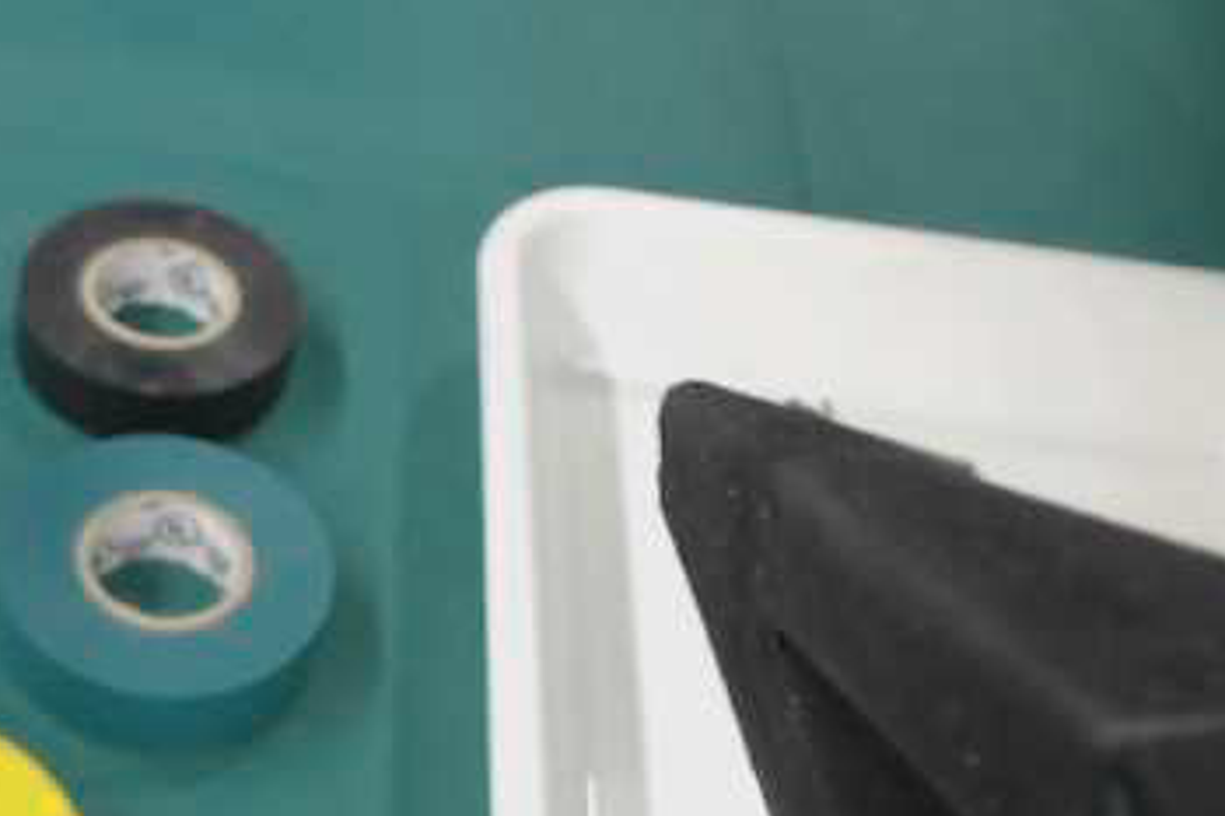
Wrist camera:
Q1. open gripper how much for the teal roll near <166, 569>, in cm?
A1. 6.6 cm.

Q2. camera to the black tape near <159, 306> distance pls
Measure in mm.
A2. 525 mm.

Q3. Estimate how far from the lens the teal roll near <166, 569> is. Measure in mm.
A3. 482 mm.

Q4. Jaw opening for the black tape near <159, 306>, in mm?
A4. 62 mm.

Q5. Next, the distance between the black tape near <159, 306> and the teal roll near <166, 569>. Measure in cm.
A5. 7.2 cm.

